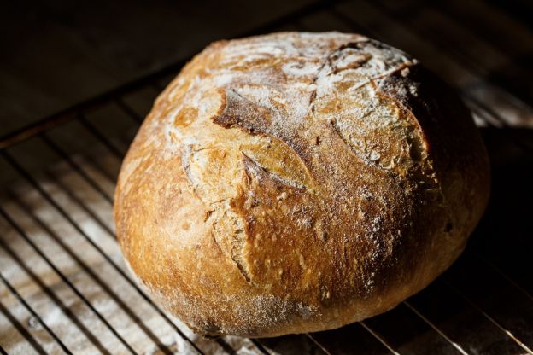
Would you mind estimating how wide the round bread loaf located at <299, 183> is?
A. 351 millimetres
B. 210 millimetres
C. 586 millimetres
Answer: B.
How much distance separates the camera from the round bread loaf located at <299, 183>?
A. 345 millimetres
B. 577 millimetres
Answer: B.
